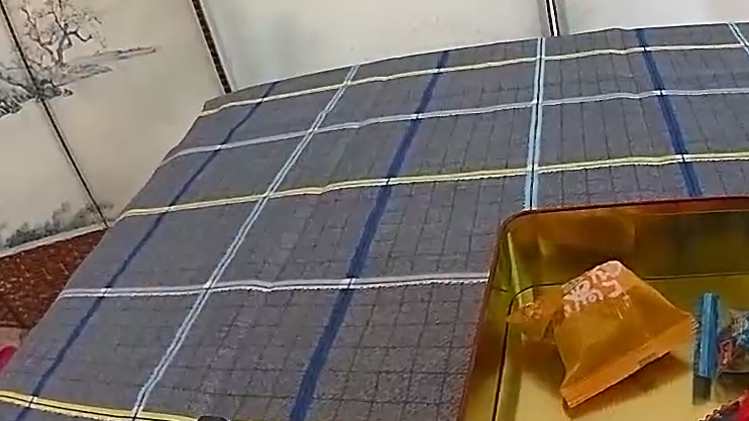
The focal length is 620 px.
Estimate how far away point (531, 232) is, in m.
0.298
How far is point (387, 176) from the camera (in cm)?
45.8
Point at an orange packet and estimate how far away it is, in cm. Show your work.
Location: (609, 322)
Edge pixels: (577, 277), (630, 375)
Span in the image = √((630 − 577)² + (375 − 277)²) = 111 px
Physical span ≈ 4.9 cm
Distance = focal length × physical span ÷ span in the image = 620 × 4.9 ÷ 111 = 27.4 cm
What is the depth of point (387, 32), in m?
0.813
